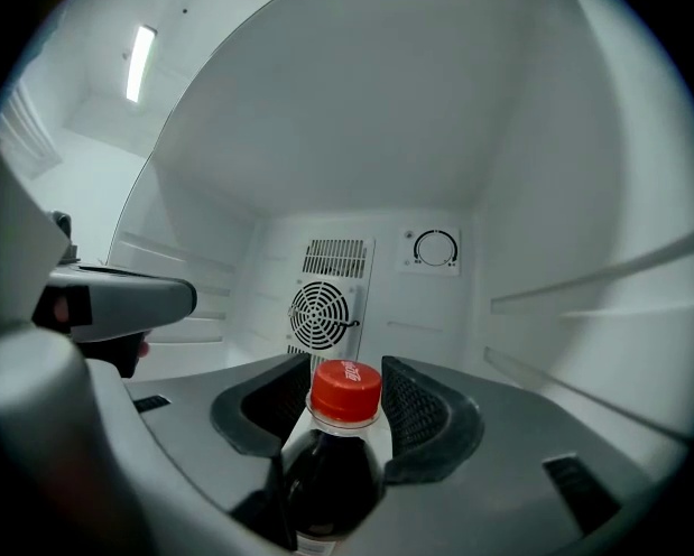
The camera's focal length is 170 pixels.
Query: Report the depth value at the surface at column 347, row 336. Answer in centimetres. No need to be exact. Just the number.
Result: 18
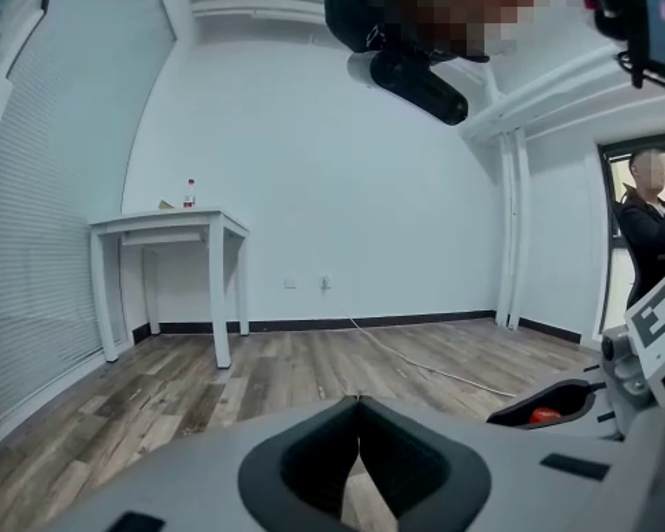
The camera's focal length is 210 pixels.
Query: Report the depth value at the small white worktop @ column 174, row 226. Answer in centimetres. No need to be exact. Just the number.
Result: 86
